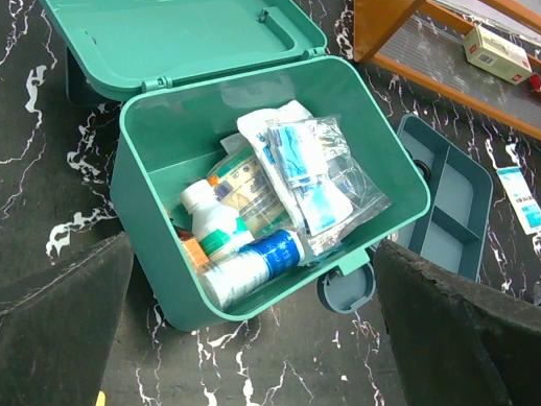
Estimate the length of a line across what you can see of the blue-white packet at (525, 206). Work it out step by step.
Physical size ≈ 10.5 cm
Opposite edges: (504, 167), (539, 232)
Apparent size = √((539 - 504)² + (232 - 167)²) = 74 px
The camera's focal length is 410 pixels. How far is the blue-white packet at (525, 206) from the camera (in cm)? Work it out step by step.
Depth = focal length × physical size / apparent size = 410 × 10.5 / 74 = 58.2 cm
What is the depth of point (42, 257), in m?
0.317
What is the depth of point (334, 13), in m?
0.589
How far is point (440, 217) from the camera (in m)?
0.490
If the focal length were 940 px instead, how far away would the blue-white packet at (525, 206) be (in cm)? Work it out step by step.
Depth = focal length × physical size / apparent size = 940 × 10.5 / 74 = 133.4 cm
